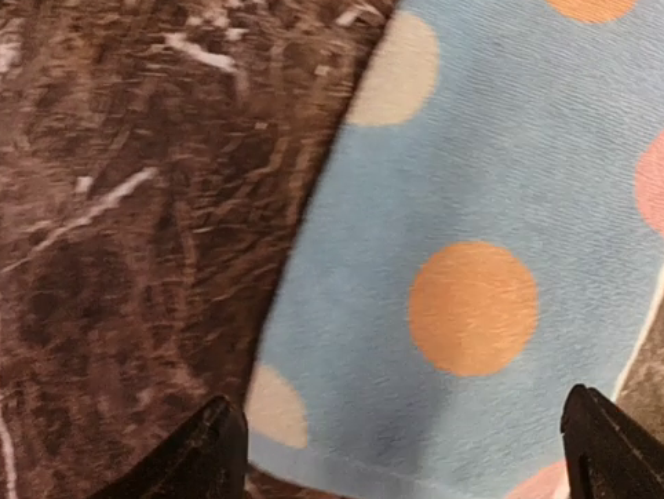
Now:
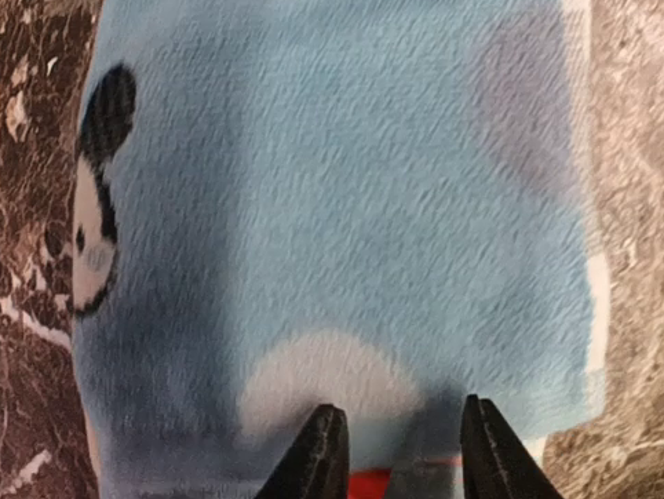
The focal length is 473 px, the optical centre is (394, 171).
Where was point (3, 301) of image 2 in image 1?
[173, 35]
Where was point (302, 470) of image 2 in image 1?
on the gripper
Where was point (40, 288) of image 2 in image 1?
[218, 24]
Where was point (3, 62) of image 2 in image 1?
out of view
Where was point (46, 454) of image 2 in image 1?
[149, 170]
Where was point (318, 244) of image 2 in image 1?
out of view
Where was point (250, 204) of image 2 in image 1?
out of view
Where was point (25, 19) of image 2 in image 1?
out of view
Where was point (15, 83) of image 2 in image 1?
out of view
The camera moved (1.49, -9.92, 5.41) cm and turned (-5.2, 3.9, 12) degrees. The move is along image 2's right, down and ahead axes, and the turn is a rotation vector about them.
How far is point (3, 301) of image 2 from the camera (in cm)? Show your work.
Match in image 1: (173, 35)
Lens distortion: too large to triangulate
Estimated depth ≈ 12.2 cm
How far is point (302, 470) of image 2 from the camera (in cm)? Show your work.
Match in image 1: it moves with the camera, so can't triangulate
Estimated depth ≈ 6.4 cm
